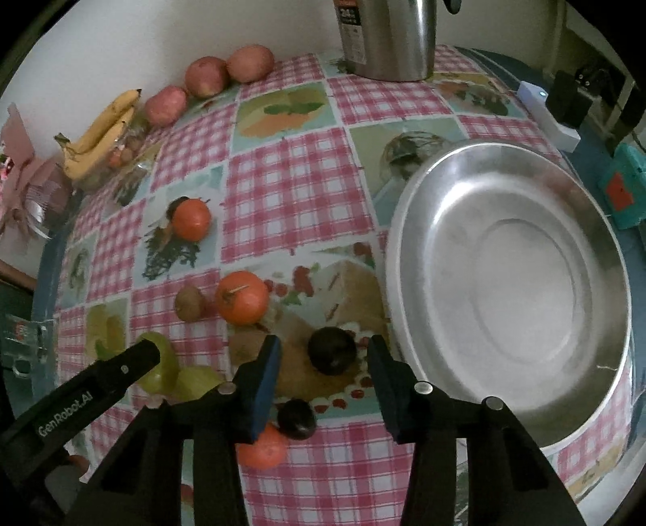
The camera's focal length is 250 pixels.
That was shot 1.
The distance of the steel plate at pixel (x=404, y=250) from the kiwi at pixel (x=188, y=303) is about 0.15 m.
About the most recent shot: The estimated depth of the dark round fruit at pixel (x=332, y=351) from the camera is 0.13 m.
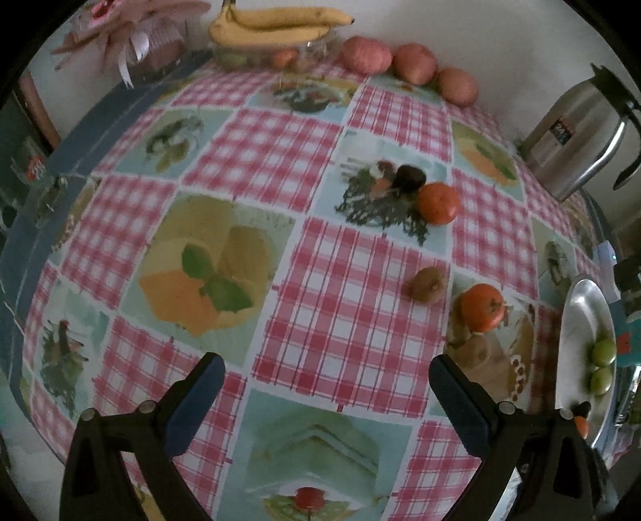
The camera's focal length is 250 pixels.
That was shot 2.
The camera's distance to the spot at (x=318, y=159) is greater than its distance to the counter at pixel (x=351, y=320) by 0.04 m.
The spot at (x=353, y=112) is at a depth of 0.23 m.
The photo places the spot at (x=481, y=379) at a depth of 0.16 m.
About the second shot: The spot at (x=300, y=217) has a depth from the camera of 0.18 m.
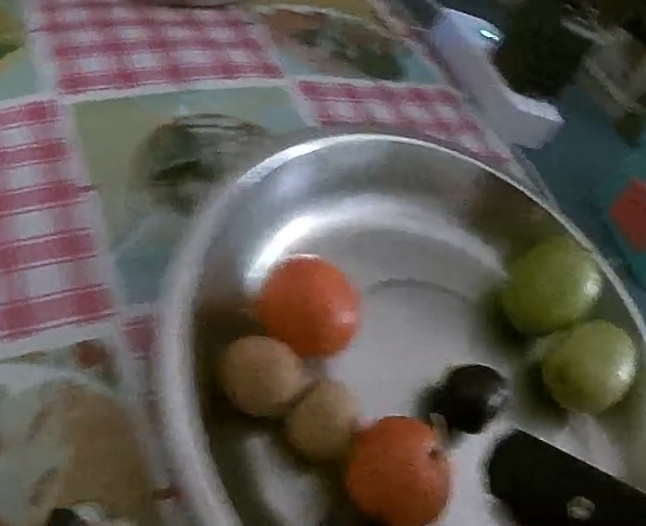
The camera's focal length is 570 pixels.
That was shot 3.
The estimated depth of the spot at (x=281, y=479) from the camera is 0.17 m.
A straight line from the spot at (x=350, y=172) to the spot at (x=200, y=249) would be 0.09 m long.
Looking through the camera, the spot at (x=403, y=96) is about 0.34 m away.
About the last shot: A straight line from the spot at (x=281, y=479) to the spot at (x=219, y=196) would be 0.10 m long.
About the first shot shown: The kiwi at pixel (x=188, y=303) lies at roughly 0.16 m from the camera.
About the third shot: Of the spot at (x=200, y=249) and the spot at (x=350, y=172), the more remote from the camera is the spot at (x=350, y=172).
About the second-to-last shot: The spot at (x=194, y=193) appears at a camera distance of 0.18 m.
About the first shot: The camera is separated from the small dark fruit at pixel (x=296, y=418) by 0.13 m.
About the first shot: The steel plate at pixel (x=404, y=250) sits 0.13 m from the camera.
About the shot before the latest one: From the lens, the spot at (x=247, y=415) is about 0.14 m away.
